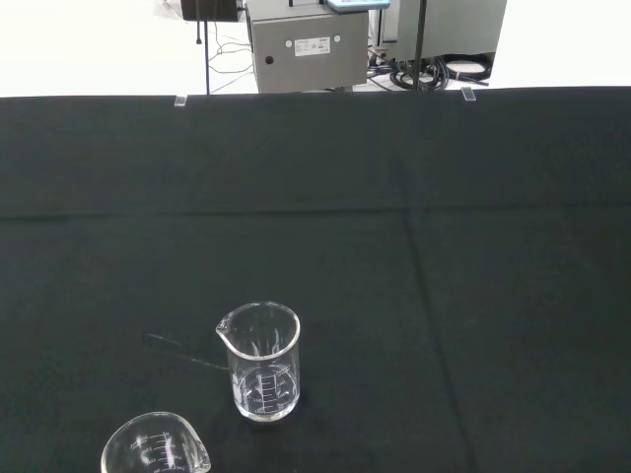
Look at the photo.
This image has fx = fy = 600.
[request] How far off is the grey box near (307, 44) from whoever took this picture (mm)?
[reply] 1933 mm
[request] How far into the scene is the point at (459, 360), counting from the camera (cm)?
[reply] 62.1 cm
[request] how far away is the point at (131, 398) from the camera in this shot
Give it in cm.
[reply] 58.6 cm
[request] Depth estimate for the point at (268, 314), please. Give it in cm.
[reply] 55.4 cm
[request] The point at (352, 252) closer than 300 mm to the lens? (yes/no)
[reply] No
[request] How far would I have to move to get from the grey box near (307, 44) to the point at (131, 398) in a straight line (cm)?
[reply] 156.0 cm
